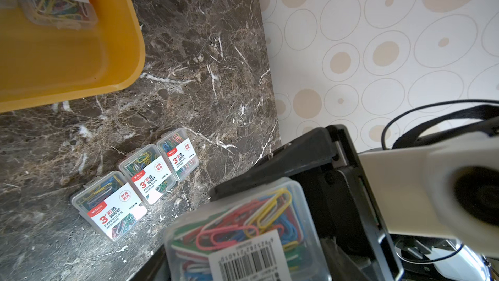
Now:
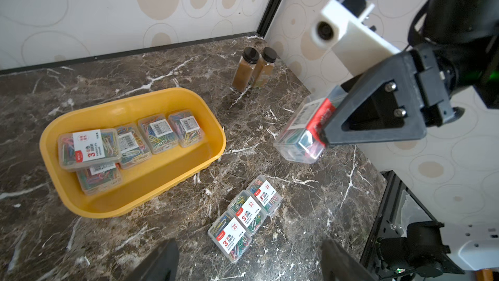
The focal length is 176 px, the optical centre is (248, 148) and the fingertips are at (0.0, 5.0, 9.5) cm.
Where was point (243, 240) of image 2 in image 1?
[134, 214]
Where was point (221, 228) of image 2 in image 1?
[102, 197]
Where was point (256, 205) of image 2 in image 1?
[165, 169]
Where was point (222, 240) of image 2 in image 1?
[99, 215]
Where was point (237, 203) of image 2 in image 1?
[137, 162]
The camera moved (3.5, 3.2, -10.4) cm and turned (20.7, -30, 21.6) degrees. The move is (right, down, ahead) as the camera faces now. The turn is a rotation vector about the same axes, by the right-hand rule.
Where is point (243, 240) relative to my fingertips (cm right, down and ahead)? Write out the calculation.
Match in image 1: (134, 214)
Lens distortion: small
Corrected for the turn = (134, 214) rotated by (-20.7, 30, -21.6) degrees = (271, 310)
Disparity in y = 310 - 240 = 70 px
Pixels from centre = 310 - 148 = 162 px
Depth = (focal length * move down - pixels from centre * move ahead) / disparity = (176 * 3.2 - 162 * (-10.4)) / 70 = (563.2 - (-1684.8)) / 70 = 2248 / 70 = 32.1 cm
Right of the camera ~ -0.8 cm
Down from the camera ~ 15.7 cm
Offset = (right, down, depth) - fingertips = (-0.8, 15.7, 32.1) - (0.0, 5.0, 9.5) = (-0.8, 10.7, 22.6) cm
If I closed now, would that point be between the fingertips? no
